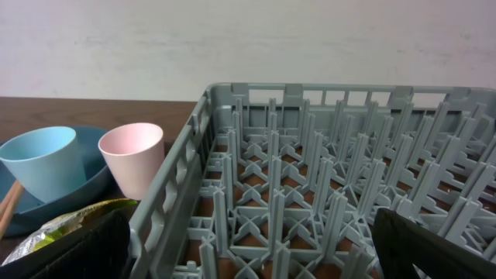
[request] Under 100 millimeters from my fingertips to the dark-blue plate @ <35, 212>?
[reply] no
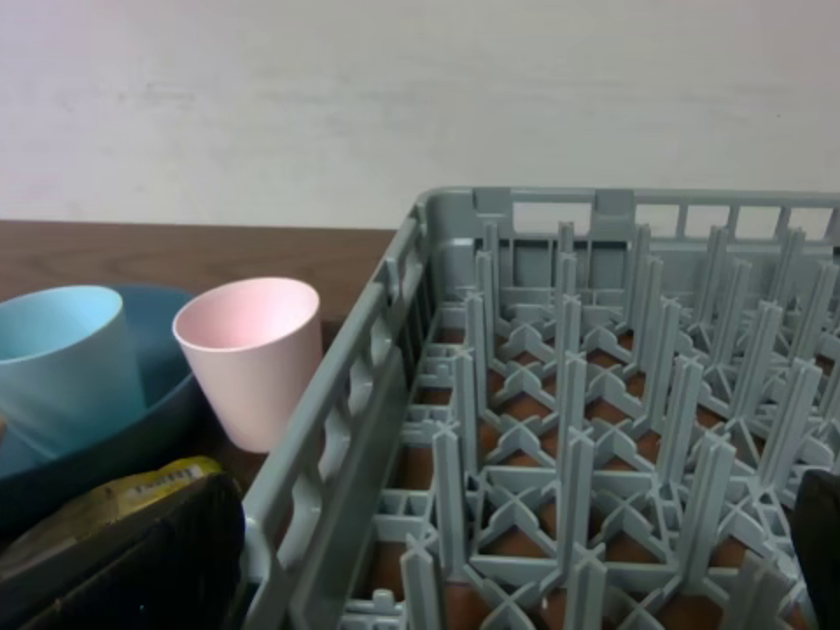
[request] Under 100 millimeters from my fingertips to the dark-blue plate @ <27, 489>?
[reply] no
